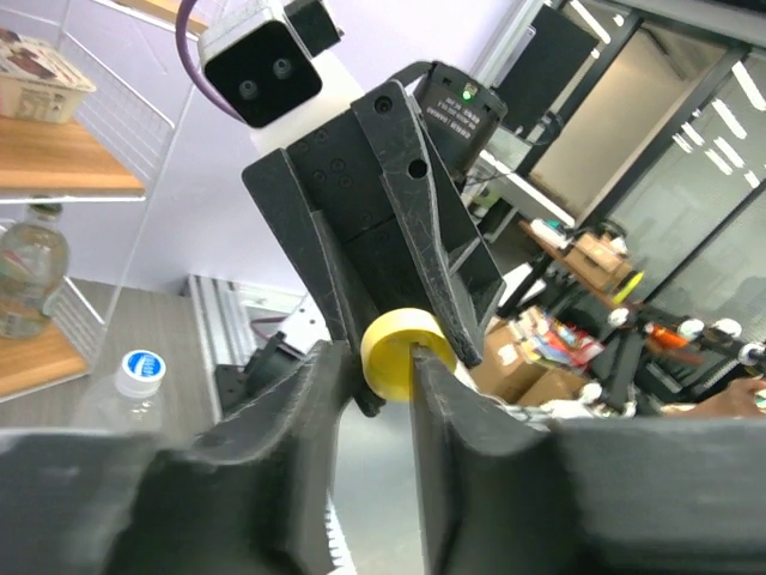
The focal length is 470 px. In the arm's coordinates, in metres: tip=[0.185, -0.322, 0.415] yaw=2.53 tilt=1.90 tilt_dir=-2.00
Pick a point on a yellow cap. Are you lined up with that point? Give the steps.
Yellow cap: at (389, 338)
Going straight down, the gripper lands at: (373, 347)
Gap right in the picture ≈ 0.001 m
Gap up in the picture ≈ -0.005 m
Picture right, in the arm's axes = (cos(yaw), sin(yaw)) = (cos(2.53), sin(2.53)) = (-0.819, 0.574)
Picture up, in the arm's axes = (-sin(yaw), cos(yaw)) = (-0.574, -0.819)
Move = gap right × picture right + gap up × picture up = 0.001 × (-0.819, 0.574) + (-0.005) × (-0.574, -0.819) = (0.002, 0.005) m
New position = tip + move = (0.185, -0.322) + (0.002, 0.005) = (0.187, -0.317) m
Distance to move = √(0.002² + 0.005²) = 0.005 m
Lined up (within 0.02 m)? 0.005 < 0.02, so yes
